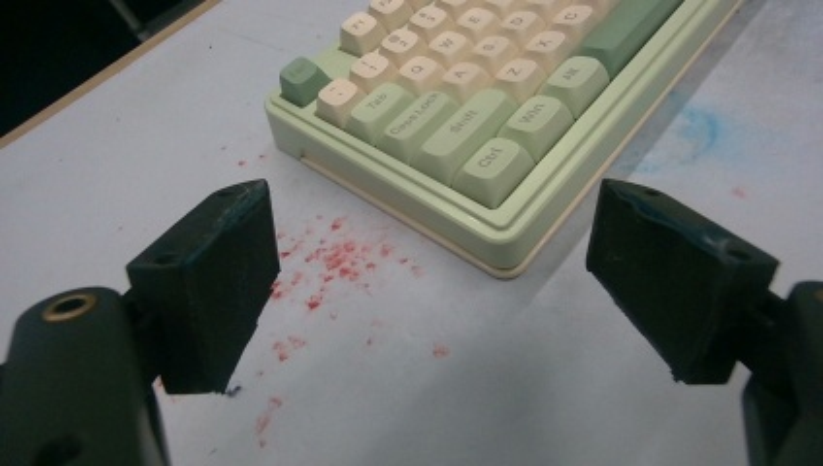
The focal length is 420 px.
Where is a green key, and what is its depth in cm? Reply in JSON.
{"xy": [303, 78], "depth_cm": 18.2}
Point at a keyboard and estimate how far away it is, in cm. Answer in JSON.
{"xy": [466, 111], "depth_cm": 15.0}
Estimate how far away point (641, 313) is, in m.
0.087
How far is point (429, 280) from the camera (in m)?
0.149
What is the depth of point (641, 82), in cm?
14.8
